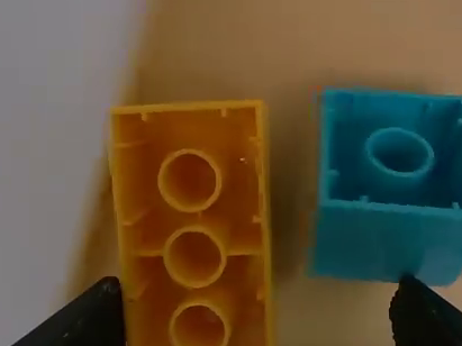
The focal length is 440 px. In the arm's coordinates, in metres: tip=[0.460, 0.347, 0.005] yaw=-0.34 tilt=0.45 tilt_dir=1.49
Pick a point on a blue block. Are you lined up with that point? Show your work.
Blue block: pixel (426, 234)
Where the gripper would land: (256, 302)
Error right in the image ≈ 0.033 m
Error up in the image ≈ 0.017 m
Image right, in the arm's axes = (cos(yaw), sin(yaw)) = (cos(-0.34), sin(-0.34)) = (0.943, -0.333)
Image up, in the arm's axes = (-sin(yaw), cos(yaw)) = (0.333, 0.943)
Move = error right · image right + error up · image up = 0.033 · (0.943, -0.333) + 0.017 · (0.333, 0.943) = (0.037, 0.005) m
Target = tip + move = (0.460, 0.347) + (0.037, 0.005) = (0.497, 0.352) m
Length of the move = √(0.037² + 0.005²) = 0.037 m
Lined up (within 0.02 m)? 0.037 ≥ 0.02, so no
